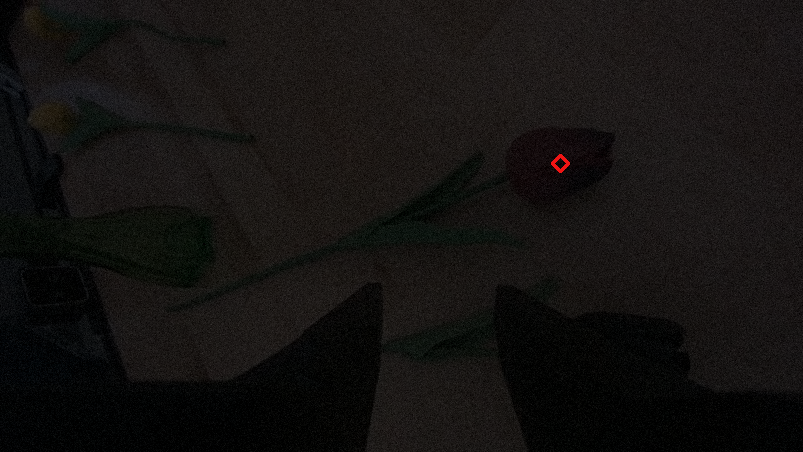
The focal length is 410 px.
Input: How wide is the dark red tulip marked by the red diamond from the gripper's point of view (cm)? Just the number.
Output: 3.0
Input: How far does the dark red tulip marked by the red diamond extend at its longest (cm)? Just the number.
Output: 4.3
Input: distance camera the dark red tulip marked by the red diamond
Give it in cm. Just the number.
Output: 17.1
